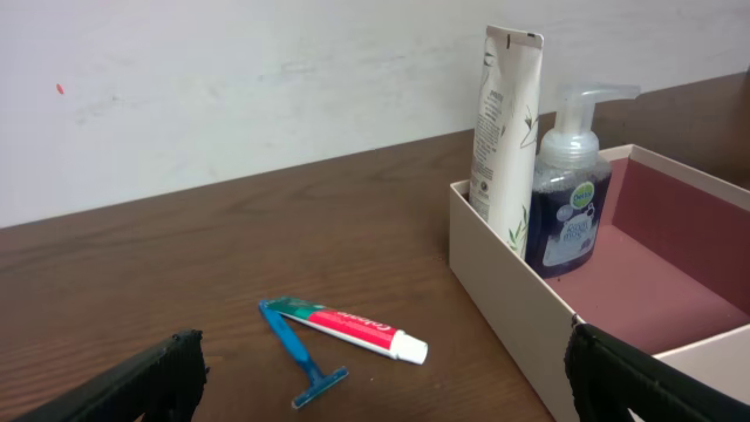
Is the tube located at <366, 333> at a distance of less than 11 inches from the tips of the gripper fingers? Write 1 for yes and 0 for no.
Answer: 1
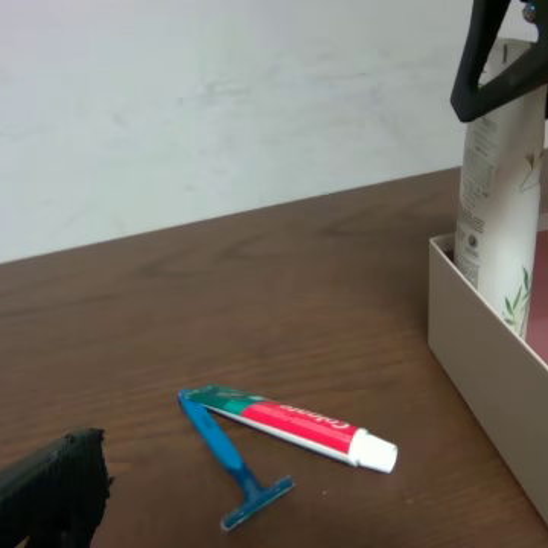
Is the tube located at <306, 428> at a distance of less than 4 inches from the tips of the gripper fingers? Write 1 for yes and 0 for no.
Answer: 0
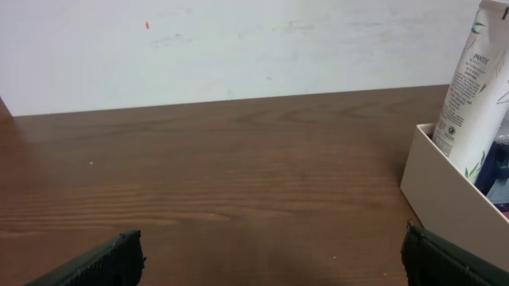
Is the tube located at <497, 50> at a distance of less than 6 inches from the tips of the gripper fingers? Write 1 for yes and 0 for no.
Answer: 0
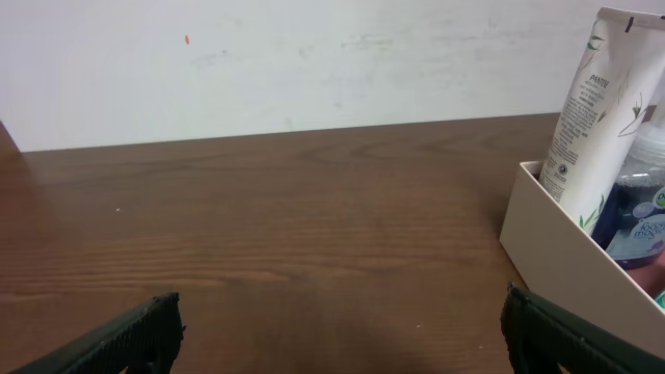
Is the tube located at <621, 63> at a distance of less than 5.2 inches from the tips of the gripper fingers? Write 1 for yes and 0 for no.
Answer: 0
